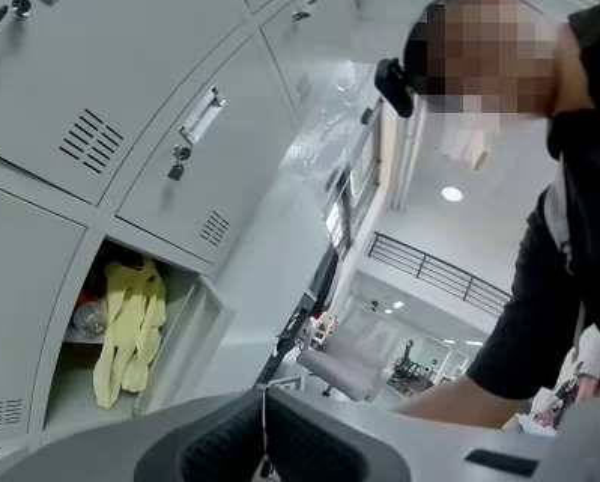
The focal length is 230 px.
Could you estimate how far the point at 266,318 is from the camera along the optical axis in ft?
2.496

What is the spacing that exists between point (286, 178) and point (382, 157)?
5.140 meters

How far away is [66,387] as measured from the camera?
0.295 m

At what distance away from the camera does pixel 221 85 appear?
1.197 ft

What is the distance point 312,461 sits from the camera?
0.201ft

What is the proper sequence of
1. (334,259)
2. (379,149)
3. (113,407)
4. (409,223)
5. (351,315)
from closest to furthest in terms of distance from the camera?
(113,407) < (351,315) < (334,259) < (379,149) < (409,223)

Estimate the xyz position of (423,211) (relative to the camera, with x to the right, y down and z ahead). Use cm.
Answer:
(340.7, -88.2, 612.5)

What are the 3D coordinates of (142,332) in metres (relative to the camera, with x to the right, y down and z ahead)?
(-0.362, 0.201, 0.413)

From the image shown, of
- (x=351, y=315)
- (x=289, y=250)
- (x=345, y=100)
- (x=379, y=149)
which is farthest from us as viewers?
(x=379, y=149)

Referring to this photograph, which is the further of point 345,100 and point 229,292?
point 345,100

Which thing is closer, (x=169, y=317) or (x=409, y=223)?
(x=169, y=317)

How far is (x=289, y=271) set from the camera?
783mm

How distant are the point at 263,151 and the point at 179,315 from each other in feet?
1.459

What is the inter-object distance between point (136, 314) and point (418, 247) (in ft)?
21.685

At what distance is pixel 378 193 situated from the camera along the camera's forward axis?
19.298ft

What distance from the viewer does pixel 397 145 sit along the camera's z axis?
4.676 meters

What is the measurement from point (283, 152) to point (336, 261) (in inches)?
77.60

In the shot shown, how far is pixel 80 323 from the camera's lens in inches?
11.11

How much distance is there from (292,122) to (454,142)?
5.114m

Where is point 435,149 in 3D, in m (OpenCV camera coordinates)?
(2.916, -2.017, 4.618)

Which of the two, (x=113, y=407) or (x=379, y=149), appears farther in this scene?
(x=379, y=149)

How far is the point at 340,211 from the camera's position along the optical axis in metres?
4.019

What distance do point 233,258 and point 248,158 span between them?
241 millimetres
